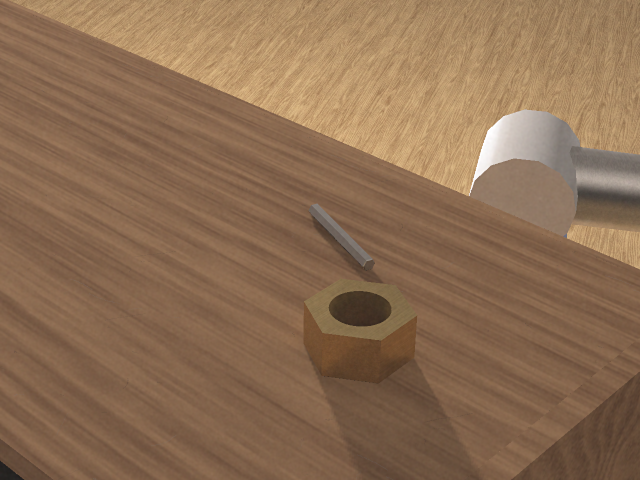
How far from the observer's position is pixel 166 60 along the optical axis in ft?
12.730

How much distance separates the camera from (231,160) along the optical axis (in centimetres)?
52.7

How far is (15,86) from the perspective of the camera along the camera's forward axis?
1.925ft

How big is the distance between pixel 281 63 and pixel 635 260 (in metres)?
1.412

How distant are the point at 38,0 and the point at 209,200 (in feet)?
13.129

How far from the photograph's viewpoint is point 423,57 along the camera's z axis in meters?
3.935

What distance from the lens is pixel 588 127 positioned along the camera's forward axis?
11.564 feet

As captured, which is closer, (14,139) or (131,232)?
(131,232)

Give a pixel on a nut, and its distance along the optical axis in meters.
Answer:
[356, 343], 0.391 meters

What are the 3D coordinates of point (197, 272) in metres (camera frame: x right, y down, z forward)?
(-0.044, 0.012, 0.452)

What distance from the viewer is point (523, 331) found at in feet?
1.390

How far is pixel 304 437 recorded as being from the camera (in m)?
0.375

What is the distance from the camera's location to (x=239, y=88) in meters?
3.711

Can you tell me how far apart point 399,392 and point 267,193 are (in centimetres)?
13.6

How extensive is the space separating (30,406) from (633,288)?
0.213 metres

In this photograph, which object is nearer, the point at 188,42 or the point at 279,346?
the point at 279,346

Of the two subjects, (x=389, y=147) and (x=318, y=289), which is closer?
(x=318, y=289)

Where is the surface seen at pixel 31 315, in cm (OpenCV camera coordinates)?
(-9.8, 2.6, 42.7)
